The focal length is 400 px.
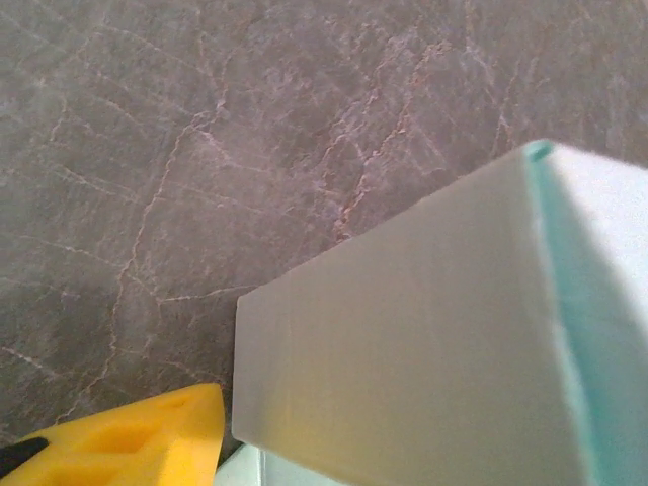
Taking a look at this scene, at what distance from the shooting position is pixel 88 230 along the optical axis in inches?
4.22

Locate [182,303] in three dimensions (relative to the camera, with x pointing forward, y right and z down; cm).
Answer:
(11.7, -4.0, 1.7)

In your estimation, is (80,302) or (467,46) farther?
(467,46)

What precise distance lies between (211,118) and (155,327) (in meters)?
0.069

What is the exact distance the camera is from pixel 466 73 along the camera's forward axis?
0.218 m

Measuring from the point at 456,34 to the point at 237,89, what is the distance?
0.145 meters

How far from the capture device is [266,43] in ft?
0.489

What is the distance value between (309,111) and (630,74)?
0.371m

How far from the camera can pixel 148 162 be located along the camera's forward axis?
4.67 inches

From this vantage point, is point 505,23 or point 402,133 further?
point 505,23

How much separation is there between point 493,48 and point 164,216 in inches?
8.74

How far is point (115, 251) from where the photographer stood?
0.110 meters

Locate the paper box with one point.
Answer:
(425, 343)

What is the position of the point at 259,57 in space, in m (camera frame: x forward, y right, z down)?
(0.146, -0.022, -0.069)

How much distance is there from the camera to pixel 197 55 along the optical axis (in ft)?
0.437

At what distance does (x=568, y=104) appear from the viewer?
0.282 meters

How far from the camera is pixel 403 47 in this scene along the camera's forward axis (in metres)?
0.192

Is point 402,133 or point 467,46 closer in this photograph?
point 402,133
